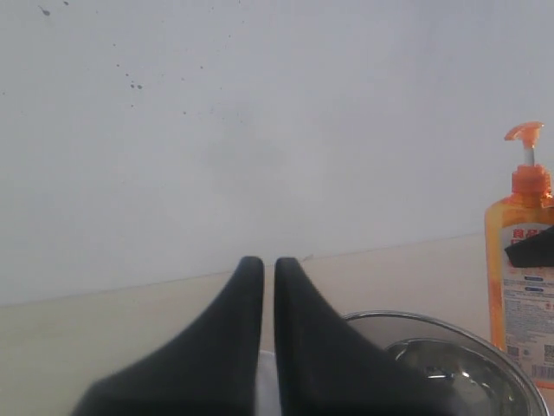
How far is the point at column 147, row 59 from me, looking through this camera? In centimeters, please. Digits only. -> 60.3
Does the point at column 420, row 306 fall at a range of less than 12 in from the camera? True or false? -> false
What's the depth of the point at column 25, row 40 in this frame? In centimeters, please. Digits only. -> 55.4
